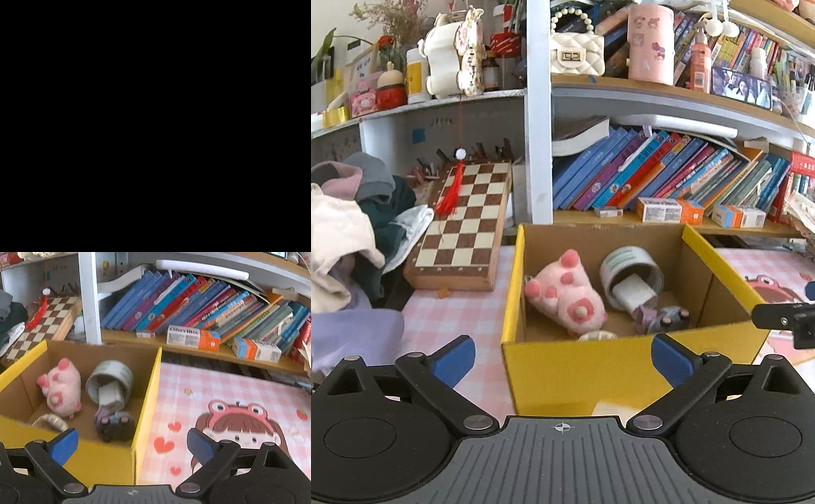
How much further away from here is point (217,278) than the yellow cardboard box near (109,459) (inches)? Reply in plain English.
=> Roughly 11.7 in.
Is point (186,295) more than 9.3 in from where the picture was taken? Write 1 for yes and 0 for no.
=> 1
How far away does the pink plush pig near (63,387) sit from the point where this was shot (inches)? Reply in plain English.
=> Somewhere near 12.5 in.
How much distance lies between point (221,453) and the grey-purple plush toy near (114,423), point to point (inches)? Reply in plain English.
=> I'd say 8.9 in.
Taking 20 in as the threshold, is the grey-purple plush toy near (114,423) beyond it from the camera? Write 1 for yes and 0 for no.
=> 0
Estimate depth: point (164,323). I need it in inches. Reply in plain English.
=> Somewhere near 21.6 in.
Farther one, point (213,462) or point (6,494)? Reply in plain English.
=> The farther one is point (213,462).
